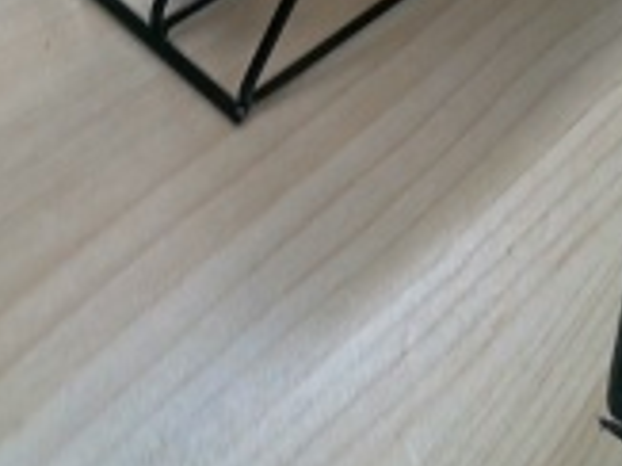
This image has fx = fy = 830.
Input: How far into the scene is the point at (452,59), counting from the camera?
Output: I'd say 8.7 inches.
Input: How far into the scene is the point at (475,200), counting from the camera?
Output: I'd say 7.9 inches.
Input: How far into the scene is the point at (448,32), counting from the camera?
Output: I'd say 8.9 inches.
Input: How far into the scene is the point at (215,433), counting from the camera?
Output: I'd say 6.4 inches.
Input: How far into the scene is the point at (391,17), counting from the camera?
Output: I'd say 8.9 inches.
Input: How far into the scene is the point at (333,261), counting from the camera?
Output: I'd say 7.3 inches.
